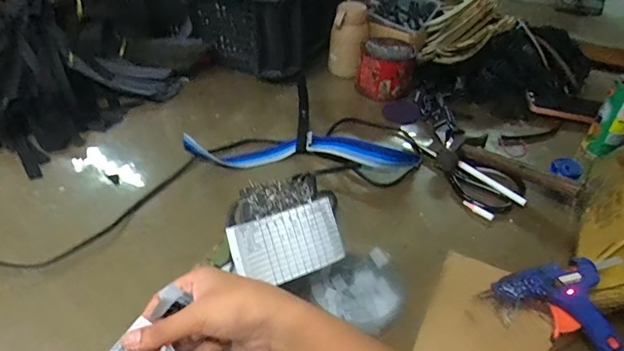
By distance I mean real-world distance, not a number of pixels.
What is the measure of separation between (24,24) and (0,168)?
0.816ft

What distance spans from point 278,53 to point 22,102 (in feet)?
1.410

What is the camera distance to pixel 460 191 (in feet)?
2.026

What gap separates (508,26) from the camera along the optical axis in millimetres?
847

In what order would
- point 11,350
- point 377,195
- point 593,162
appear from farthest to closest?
point 593,162 → point 377,195 → point 11,350

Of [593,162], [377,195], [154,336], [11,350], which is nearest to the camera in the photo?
[154,336]

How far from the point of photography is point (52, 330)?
1.372 feet

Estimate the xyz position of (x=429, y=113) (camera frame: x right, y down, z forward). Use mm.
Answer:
(211, -111, 769)

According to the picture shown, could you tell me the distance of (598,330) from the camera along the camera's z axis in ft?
1.344

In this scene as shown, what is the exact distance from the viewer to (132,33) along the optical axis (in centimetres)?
91.6

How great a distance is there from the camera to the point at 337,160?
63.7 cm

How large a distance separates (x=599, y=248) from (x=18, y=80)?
2.683 feet

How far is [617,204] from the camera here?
1.646 feet

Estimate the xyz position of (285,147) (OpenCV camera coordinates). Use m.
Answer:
(-0.042, -0.044, 0.665)

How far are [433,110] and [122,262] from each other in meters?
0.552

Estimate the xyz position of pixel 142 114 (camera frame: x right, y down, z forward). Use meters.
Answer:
(-0.285, -0.103, 0.719)

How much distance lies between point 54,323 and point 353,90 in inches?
25.08

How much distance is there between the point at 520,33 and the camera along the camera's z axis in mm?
904

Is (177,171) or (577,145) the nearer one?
(177,171)

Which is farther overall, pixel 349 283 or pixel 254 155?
pixel 254 155

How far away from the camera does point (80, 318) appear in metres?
0.432

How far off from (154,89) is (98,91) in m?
0.092

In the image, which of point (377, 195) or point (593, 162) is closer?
point (377, 195)
